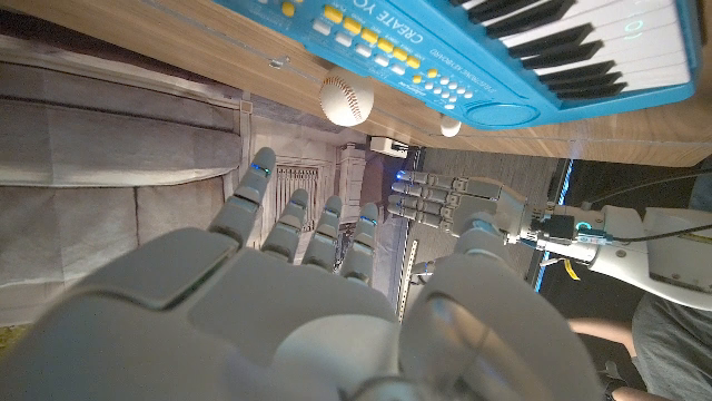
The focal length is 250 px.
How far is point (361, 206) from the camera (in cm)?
84.3
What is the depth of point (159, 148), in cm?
48.5
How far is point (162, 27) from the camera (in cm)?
31.6
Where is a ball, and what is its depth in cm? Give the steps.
Position in the image: (347, 88)
Endpoints: (321, 88), (371, 109)
Span in pixels = √((371 - 321)² + (109 - 88)²) = 54 px
Physical span ≈ 6.5 cm
Depth = focal length · physical span / span in pixels = 250 · 6.5 / 54 = 30.1 cm
